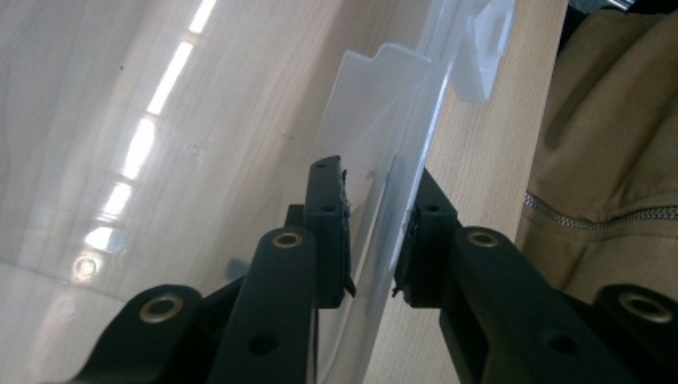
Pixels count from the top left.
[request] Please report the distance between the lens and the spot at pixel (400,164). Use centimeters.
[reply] roughly 7.1 centimeters
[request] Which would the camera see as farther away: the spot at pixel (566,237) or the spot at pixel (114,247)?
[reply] the spot at pixel (566,237)
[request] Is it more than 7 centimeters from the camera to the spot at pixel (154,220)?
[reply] yes
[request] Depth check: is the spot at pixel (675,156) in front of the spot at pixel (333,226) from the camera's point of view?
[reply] no
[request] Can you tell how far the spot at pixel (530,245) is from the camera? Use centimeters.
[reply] roughly 21.9 centimeters
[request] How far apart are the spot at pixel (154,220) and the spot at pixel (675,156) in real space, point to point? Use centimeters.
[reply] roughly 25.3 centimeters
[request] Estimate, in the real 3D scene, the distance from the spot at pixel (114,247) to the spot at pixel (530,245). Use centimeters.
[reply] roughly 23.0 centimeters
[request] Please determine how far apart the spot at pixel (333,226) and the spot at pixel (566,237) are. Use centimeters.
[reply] roughly 21.0 centimeters
